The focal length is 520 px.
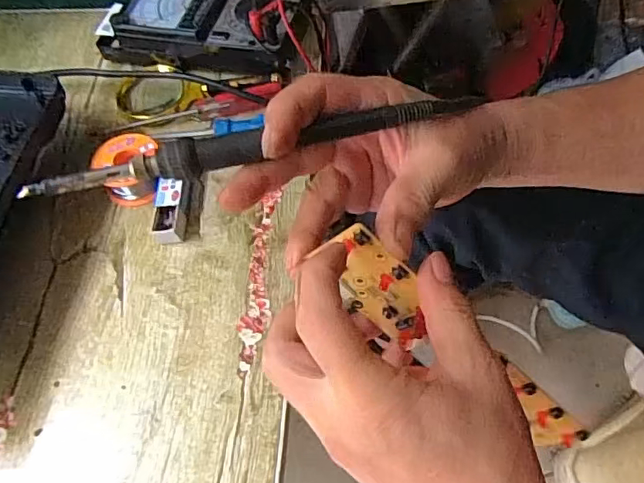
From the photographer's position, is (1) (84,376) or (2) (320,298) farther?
(1) (84,376)

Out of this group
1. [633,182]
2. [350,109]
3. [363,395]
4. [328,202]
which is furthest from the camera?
[633,182]

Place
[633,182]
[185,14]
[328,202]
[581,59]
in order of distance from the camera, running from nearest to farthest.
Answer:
[328,202] → [633,182] → [185,14] → [581,59]

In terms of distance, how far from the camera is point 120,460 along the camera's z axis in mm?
334

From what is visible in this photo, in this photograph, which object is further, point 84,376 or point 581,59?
point 581,59

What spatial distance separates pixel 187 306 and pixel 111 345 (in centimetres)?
5.8

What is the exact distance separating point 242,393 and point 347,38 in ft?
2.306

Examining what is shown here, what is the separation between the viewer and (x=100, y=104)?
19.85 inches

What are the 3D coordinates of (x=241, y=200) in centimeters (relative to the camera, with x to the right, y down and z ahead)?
(-4.0, -2.0, 26.2)

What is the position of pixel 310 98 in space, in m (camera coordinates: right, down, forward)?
(-0.005, -0.068, 0.251)

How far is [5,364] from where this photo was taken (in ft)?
1.234

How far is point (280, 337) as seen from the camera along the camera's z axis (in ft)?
0.831

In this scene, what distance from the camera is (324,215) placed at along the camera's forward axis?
293 millimetres

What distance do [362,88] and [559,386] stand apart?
714 mm

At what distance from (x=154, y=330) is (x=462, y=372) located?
0.793ft

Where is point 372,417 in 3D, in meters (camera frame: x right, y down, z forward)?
(0.021, 0.071, 0.203)

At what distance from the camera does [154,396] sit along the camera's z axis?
353 millimetres

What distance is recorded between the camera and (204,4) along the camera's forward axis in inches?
19.81

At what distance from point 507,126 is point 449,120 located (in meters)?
0.050

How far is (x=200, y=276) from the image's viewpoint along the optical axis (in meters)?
0.399

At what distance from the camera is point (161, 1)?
519 mm

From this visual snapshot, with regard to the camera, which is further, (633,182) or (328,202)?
(633,182)

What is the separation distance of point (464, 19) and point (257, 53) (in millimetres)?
531
